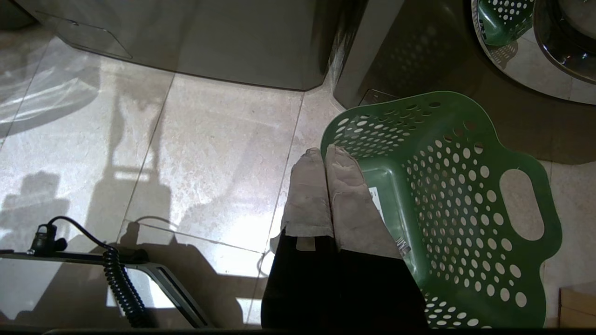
1. How far back from the lens is the surface at 590,145 in cm?
62.5
2. Please identify which of the surface at 172,164 and the surface at 582,46 is nearest the camera.
surface at 582,46
3. camera to the surface at 15,115 distance pls
Answer in cm.
73.2
4. Distance from camera to the surface at 111,217: does it exceed 100cm? Write 1 for yes and 0 for no.
0
5. Say the depth of the surface at 275,126. Answer in cm.
75.6
